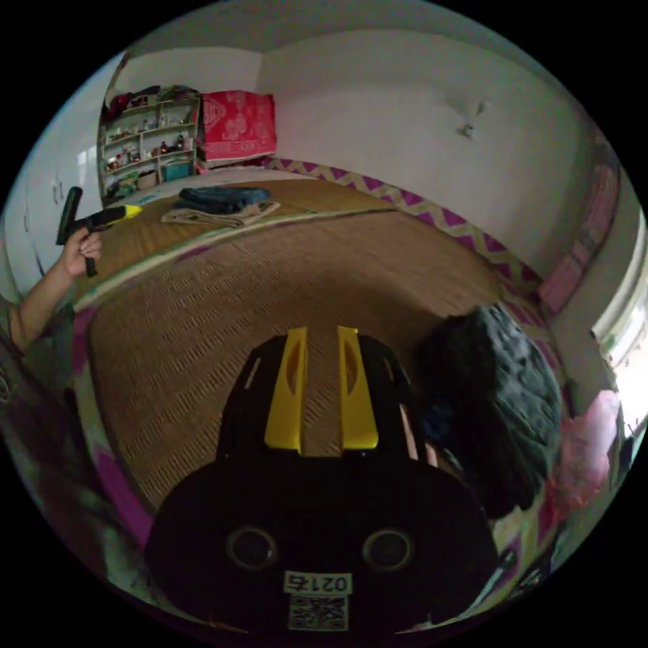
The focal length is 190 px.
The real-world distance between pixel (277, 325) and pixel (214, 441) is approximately 24.5 cm.
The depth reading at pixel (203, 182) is 141.1 cm.
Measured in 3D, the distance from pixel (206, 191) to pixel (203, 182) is 136.5 cm.
